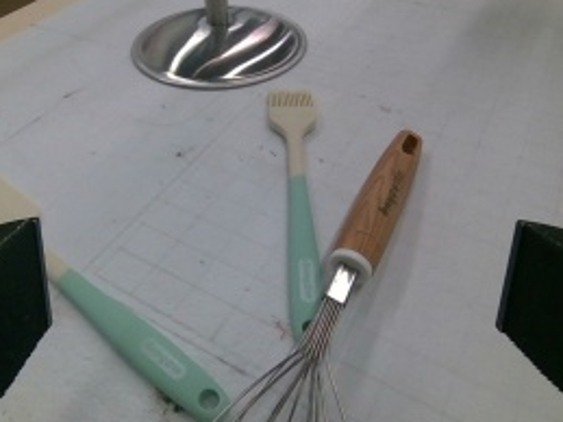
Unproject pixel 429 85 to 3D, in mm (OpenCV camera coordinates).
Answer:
(107, -92, 359)

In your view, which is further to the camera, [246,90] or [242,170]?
[246,90]

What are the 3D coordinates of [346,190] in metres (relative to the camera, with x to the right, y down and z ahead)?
(0.036, -0.012, 0.278)

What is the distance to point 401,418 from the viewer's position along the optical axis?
18.8cm

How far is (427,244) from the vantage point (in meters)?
0.251

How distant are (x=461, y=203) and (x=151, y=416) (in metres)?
0.196

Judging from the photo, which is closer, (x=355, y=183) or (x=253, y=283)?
(x=253, y=283)

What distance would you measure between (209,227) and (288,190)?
0.052 meters

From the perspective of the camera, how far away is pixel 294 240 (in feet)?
0.796

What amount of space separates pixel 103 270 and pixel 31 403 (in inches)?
2.73

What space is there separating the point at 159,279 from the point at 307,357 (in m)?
0.081

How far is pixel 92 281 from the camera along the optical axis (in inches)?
8.89

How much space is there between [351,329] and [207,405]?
0.071m

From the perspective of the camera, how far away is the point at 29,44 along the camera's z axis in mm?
401

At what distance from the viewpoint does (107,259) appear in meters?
0.235

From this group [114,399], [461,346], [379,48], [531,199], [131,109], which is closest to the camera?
[114,399]

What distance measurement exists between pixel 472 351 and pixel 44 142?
0.910 feet

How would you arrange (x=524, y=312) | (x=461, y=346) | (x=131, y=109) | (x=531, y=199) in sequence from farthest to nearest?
(x=131, y=109) → (x=531, y=199) → (x=461, y=346) → (x=524, y=312)

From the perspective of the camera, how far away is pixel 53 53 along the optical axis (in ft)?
1.274

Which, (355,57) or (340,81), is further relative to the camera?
(355,57)

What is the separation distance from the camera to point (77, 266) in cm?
23.1

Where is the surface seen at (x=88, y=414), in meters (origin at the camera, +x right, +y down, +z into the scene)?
(-0.077, 0.081, 0.181)

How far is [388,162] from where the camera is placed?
267 millimetres
